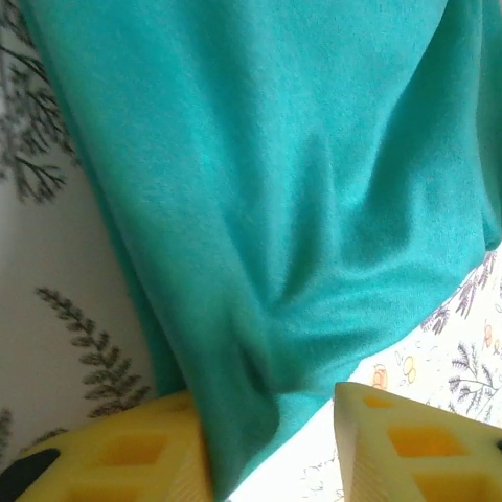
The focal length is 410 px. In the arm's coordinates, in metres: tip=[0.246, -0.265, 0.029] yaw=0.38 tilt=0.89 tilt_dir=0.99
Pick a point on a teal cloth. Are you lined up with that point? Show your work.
Teal cloth: pixel (306, 166)
Going straight down, the gripper lands at: (272, 398)
Offset right in the picture ≈ 0.005 m
Offset up in the picture ≈ 0.054 m
Picture right, in the arm's axes = (cos(yaw), sin(yaw)) = (cos(0.38), sin(0.38)) = (0.929, 0.371)
Picture up, in the arm's axes = (-sin(yaw), cos(yaw)) = (-0.371, 0.929)
Move = offset right × picture right + offset up × picture up = 0.005 × (0.929, 0.371) + 0.054 × (-0.371, 0.929) = (-0.015, 0.052) m
New position = tip + move = (0.246, -0.265) + (-0.015, 0.052) = (0.231, -0.213) m
Length of the move = √((-0.015)² + 0.052²) = 0.054 m
Lined up (within 0.02 m)? 0.054 ≥ 0.02, so no
